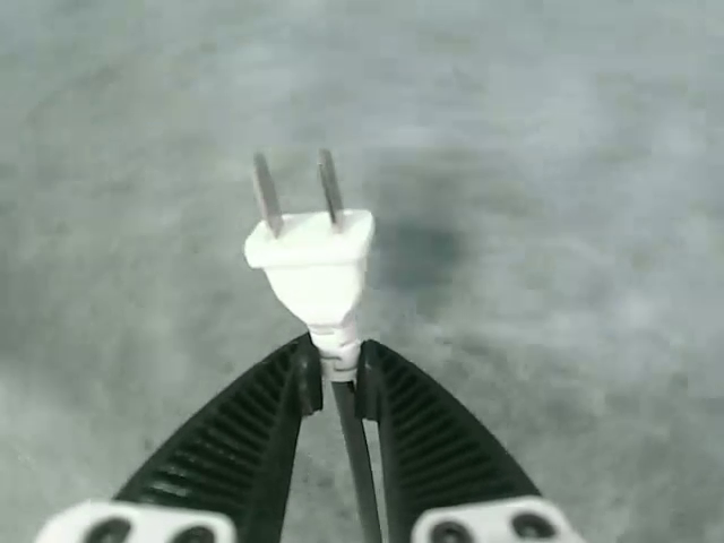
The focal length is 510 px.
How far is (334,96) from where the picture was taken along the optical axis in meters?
0.120

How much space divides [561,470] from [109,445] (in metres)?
0.155

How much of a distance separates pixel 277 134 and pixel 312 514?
0.445 ft

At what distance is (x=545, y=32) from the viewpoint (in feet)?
0.361

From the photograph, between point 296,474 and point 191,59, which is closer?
point 191,59

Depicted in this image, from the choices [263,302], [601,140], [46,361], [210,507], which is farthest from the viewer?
[46,361]

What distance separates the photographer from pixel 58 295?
0.161 meters

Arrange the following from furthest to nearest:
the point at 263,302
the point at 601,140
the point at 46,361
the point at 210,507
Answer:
the point at 46,361
the point at 263,302
the point at 601,140
the point at 210,507

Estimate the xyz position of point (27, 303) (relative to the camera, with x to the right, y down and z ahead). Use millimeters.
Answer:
(-105, 12, 165)

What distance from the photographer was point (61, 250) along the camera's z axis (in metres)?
0.154

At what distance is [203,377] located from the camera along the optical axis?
165 millimetres

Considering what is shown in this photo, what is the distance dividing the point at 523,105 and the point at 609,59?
20 mm

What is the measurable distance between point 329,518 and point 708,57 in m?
0.177

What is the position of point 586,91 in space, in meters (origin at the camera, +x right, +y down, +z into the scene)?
(0.050, -0.038, 0.113)

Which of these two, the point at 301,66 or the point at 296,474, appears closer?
the point at 301,66

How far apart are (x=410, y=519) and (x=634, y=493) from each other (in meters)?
0.112

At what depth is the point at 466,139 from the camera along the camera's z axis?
119mm

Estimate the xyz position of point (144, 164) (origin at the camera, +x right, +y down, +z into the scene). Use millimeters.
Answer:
(-57, -27, 137)

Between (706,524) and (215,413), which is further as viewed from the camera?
(706,524)

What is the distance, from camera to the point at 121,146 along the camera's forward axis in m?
0.137

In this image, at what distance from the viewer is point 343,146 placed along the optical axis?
125 mm

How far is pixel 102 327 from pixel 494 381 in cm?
12.1

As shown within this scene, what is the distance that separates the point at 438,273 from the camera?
132mm
